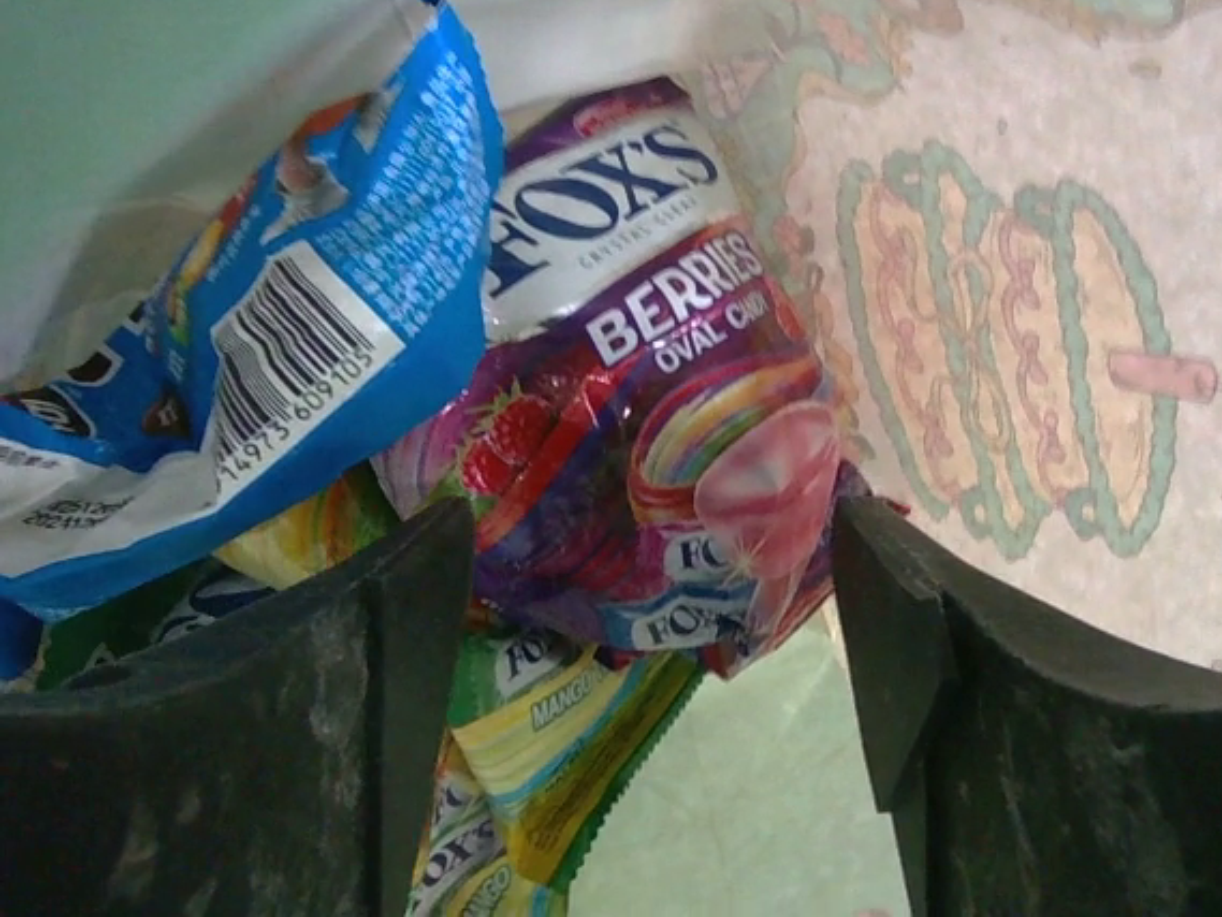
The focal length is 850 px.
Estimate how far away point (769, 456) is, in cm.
15.0
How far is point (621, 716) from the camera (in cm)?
18.6
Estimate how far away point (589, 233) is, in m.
0.153
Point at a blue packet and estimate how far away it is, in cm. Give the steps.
Pixel: (312, 325)
Opposite edges: (18, 602), (499, 133)
Span in pixels = sqrt((499 - 18)**2 + (602 - 133)**2) = 672 px
True span ~ 9.0 cm
Distance = focal length * true span / span in pixels = 850 * 9.0 / 672 = 11.4 cm
